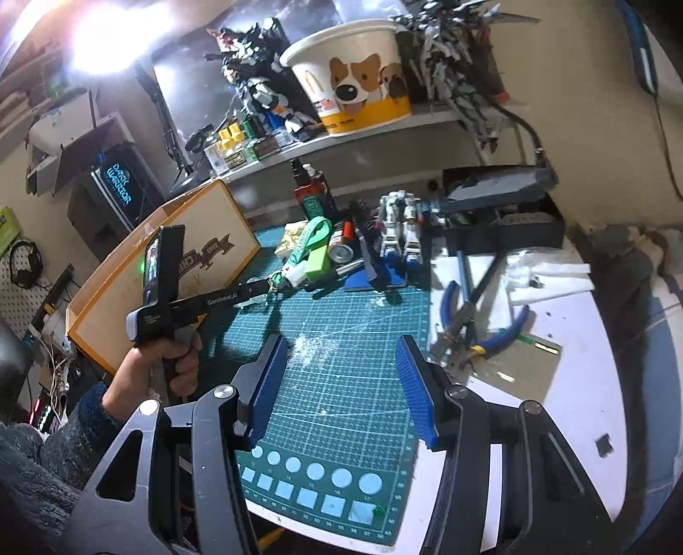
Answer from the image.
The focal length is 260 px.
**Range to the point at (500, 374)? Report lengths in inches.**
about 6.8 inches

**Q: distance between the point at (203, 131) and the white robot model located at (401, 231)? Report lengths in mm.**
about 435 millimetres

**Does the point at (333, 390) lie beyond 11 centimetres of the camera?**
yes

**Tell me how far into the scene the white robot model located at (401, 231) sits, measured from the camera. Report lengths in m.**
about 0.308 metres

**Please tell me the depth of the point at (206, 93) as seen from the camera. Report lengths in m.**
about 0.437 metres

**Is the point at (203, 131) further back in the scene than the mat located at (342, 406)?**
yes

